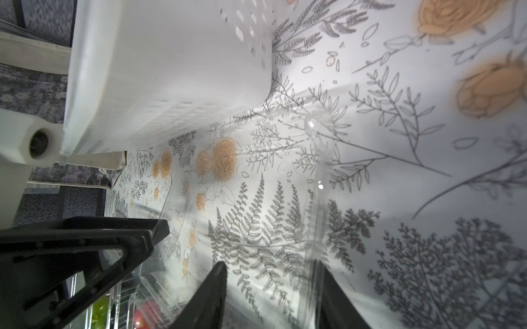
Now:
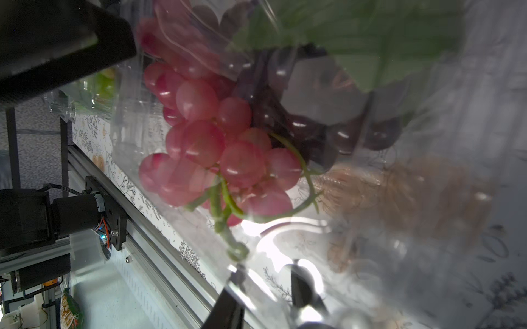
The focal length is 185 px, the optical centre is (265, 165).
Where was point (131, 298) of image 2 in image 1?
out of view
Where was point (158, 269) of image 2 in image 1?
out of view
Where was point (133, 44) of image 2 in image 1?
moved
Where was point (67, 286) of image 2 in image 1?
out of view
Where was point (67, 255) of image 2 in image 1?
out of view
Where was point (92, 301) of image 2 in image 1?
out of view
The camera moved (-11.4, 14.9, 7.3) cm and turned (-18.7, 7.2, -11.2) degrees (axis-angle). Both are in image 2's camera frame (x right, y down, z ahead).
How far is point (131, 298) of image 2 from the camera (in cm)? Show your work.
Match in image 1: out of view, so can't triangulate
Depth: about 32.3 cm
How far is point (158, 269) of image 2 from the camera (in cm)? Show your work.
Match in image 1: out of view, so can't triangulate
Depth: about 26.3 cm
